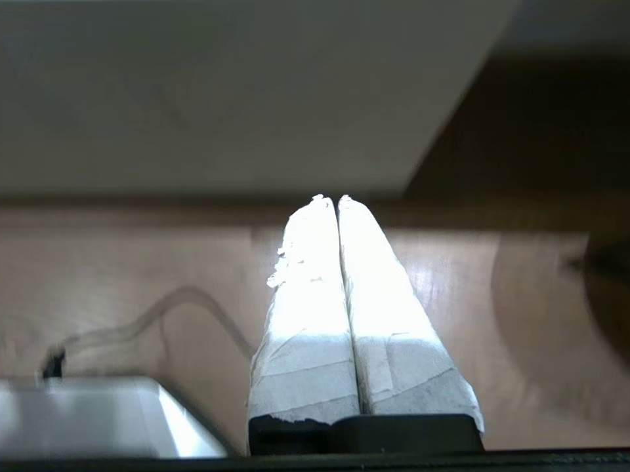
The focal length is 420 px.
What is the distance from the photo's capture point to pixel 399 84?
19.81 inches

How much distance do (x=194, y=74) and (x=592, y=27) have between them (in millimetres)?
891

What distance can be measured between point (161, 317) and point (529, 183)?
2.746 feet

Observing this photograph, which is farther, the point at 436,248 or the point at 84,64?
the point at 436,248

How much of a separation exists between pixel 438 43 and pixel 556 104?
0.713m

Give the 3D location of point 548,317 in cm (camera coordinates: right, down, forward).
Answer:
(47.0, 16.5, 86.0)

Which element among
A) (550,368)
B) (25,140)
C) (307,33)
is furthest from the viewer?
(550,368)

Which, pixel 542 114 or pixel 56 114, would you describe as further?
pixel 542 114

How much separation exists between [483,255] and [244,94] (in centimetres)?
61.3

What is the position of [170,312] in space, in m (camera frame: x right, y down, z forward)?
(-0.295, 0.155, 0.843)

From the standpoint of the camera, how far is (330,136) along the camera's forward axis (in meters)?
0.621

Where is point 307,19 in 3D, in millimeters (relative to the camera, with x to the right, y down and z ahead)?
(-8, -208, 402)

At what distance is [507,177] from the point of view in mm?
939

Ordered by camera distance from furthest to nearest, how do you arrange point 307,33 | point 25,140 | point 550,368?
1. point 550,368
2. point 25,140
3. point 307,33

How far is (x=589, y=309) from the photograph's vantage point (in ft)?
2.861

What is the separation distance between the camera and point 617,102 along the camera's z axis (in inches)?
39.54

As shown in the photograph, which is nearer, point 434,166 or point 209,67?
point 209,67

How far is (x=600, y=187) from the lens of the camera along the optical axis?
0.943 metres

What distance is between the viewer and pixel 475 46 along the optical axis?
443 millimetres

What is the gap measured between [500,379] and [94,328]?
810 millimetres

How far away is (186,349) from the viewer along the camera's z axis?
0.823m

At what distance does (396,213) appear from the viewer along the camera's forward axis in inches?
35.84

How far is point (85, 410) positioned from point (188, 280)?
32.3 cm
